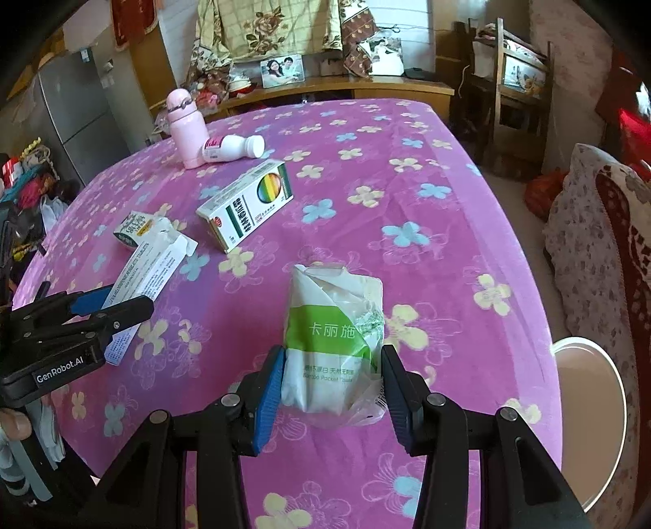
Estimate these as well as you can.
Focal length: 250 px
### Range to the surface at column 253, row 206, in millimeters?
237 mm

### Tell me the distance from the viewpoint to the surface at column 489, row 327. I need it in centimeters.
16.3 cm

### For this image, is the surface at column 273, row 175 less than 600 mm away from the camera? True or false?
true

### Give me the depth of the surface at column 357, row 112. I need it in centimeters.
47.3 cm

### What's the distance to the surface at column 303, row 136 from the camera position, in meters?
0.400 m

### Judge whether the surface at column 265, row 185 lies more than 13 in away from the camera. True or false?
false

